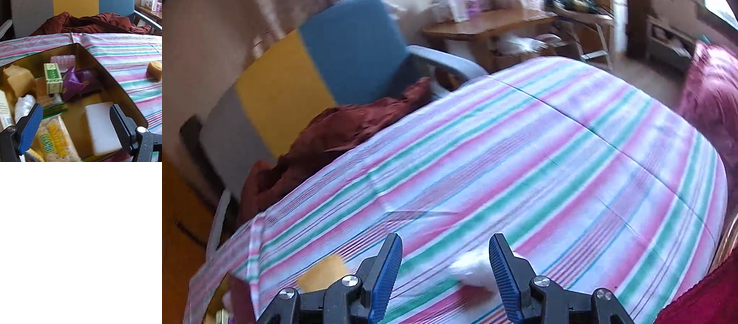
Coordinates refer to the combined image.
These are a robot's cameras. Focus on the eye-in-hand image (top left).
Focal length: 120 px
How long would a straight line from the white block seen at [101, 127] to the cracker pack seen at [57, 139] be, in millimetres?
around 74 mm
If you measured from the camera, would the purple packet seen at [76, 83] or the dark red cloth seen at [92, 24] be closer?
the purple packet
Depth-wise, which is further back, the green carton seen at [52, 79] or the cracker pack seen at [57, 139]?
the green carton
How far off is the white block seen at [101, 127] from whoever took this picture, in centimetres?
around 17.6 cm
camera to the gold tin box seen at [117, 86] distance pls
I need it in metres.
around 0.215 m
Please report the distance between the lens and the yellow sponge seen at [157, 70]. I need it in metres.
around 0.280 m
